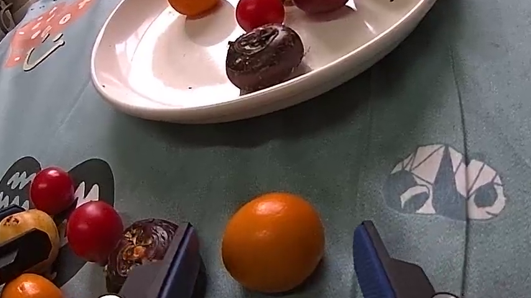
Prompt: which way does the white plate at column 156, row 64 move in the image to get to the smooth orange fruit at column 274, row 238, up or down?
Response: down

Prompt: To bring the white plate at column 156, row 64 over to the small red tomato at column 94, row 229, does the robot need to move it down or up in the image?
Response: down

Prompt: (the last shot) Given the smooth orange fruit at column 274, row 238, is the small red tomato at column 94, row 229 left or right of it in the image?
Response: left

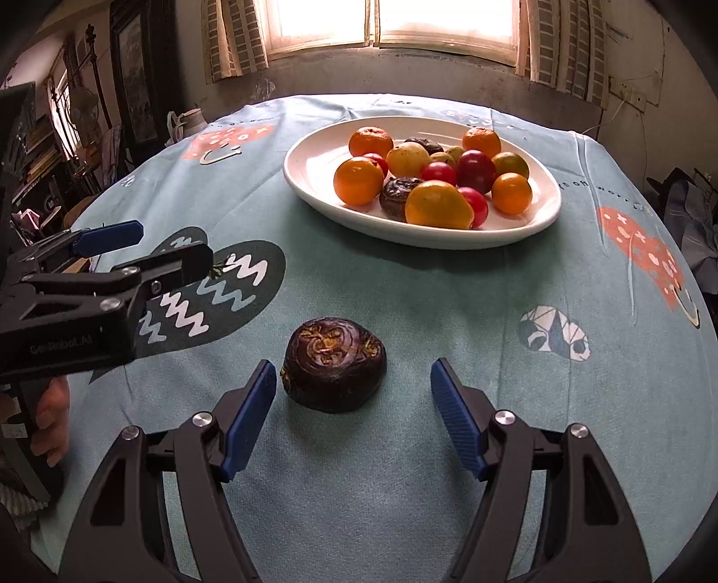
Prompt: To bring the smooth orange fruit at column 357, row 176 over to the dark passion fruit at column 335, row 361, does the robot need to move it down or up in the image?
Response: down

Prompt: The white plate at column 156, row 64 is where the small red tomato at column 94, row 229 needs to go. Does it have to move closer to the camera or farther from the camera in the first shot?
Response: farther

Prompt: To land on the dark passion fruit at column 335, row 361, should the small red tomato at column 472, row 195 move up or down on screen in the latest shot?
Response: down

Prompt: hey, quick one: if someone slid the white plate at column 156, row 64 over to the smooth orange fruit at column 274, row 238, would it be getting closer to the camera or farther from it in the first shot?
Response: closer

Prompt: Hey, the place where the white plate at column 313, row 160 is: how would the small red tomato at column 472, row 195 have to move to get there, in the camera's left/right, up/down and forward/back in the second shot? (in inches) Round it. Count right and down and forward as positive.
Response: -5, -3, 3

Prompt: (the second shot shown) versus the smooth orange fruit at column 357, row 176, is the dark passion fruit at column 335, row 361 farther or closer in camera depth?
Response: closer

